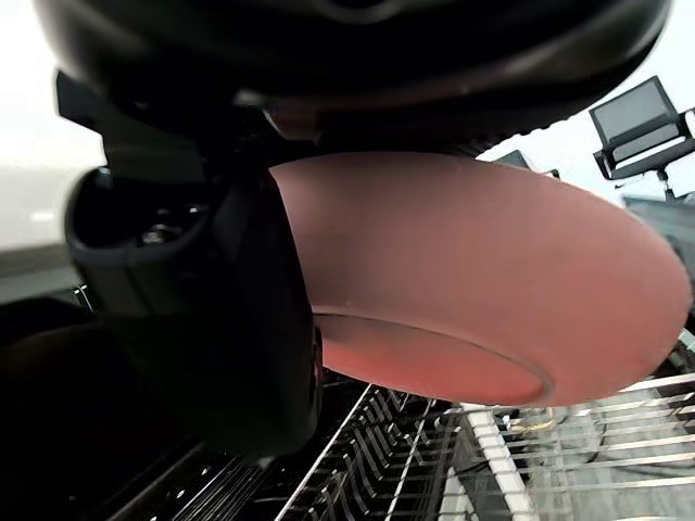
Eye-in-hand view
[request] What depth does the camera see pixel (418, 351) at? A rough figure will do.
[reply] 5 inches.
[request] From the camera's viewpoint, is pixel (540, 381) closer in than pixel (462, 212)?
[reply] No.
[request] Which is closer to where the photo was taken from, pixel (304, 359) or pixel (117, 131)?
[reply] Pixel (117, 131).
[request] Camera-to-pixel (373, 216) range? A rough figure will do.
[reply] 3 inches.
[request] Estimate the distance between the camera and pixel (317, 190). A rough figure will do.
[reply] 3 inches.
[request] In three-dimensional space, how far apart are pixel (462, 212) and pixel (540, 381)? A rough figure will do.
[reply] 3 inches.
